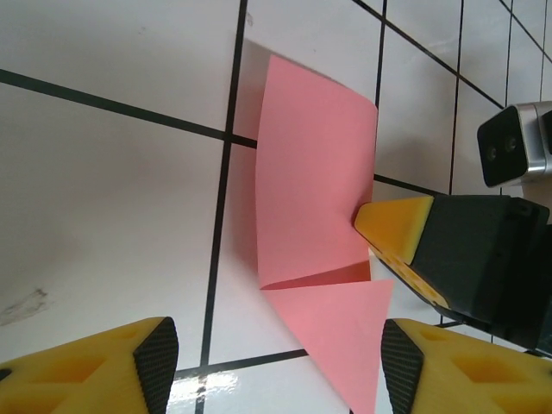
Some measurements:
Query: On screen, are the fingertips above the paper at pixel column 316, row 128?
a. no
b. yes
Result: a
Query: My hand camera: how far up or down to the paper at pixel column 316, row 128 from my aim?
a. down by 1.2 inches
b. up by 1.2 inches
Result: b
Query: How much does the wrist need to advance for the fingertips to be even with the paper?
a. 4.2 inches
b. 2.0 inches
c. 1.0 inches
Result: a
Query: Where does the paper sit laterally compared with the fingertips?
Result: right by 0.8 inches
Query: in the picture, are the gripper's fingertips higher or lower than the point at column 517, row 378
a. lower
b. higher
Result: b
